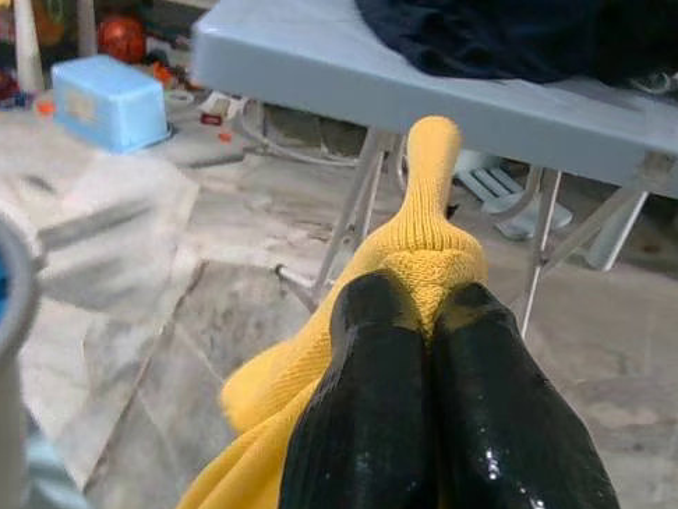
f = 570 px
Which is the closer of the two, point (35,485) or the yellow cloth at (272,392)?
yellow cloth at (272,392)
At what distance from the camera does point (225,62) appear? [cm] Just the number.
43.2
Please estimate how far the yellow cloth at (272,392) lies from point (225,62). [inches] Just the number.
14.4
